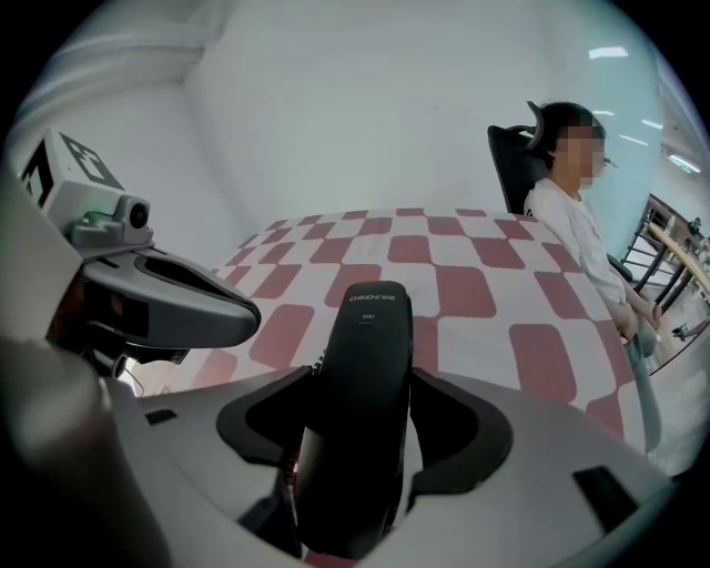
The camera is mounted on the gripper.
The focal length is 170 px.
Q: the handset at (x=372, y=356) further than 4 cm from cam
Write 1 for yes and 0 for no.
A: 1
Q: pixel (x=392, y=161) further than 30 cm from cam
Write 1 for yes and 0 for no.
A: 1
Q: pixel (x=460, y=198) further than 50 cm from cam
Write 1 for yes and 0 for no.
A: 1
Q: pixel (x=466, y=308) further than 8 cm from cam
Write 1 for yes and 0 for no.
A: 1
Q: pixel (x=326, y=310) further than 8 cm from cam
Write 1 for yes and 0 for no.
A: 1
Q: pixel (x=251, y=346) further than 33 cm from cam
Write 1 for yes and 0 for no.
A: 0
